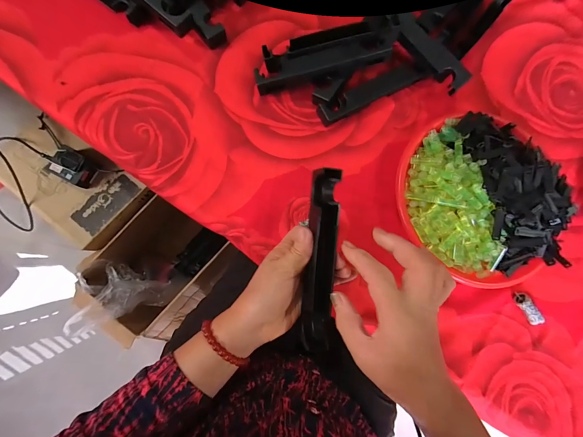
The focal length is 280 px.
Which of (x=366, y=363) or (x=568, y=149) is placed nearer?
(x=366, y=363)

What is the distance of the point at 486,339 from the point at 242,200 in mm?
404

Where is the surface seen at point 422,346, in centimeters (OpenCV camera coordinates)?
(11.1, 10.8, 23.2)

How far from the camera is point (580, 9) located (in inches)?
19.77

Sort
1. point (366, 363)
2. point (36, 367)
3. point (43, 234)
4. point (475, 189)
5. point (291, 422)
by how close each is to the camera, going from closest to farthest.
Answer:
point (366, 363), point (291, 422), point (475, 189), point (43, 234), point (36, 367)

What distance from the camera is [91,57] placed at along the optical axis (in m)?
0.429

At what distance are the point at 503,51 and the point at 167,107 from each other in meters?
0.561

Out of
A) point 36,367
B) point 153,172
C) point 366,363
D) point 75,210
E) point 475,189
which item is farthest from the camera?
point 36,367

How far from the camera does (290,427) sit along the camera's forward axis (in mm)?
281

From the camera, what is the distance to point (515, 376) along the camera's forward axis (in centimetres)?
40.0

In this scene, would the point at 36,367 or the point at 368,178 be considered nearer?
the point at 368,178

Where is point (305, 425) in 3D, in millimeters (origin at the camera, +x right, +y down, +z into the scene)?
(15, 217, 290)

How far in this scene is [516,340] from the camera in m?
0.404

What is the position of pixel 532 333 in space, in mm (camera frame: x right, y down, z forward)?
(356, 170, 407)

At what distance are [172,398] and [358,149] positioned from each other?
38.5 centimetres

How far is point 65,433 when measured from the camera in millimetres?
240

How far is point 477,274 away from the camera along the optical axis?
388 mm

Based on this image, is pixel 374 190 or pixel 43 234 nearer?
pixel 374 190

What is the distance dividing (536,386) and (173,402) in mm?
497

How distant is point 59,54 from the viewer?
0.421 meters

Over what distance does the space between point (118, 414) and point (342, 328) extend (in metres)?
0.216

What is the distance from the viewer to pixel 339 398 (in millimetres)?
376

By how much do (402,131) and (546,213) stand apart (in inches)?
8.73
